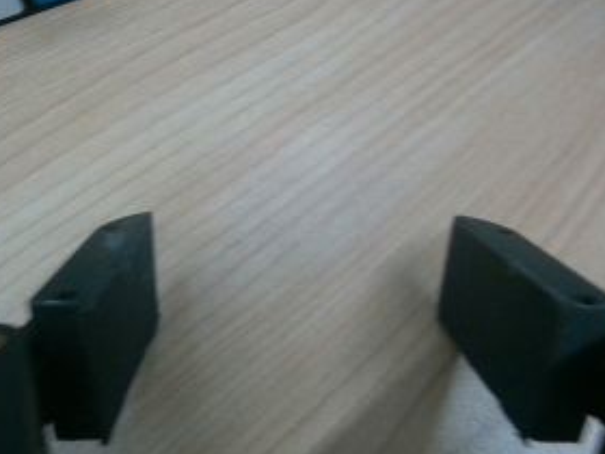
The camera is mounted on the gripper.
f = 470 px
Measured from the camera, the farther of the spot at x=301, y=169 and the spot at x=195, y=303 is the spot at x=301, y=169.
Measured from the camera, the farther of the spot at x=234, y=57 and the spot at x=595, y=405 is the spot at x=234, y=57.
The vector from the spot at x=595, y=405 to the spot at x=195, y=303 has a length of 74 millimeters.
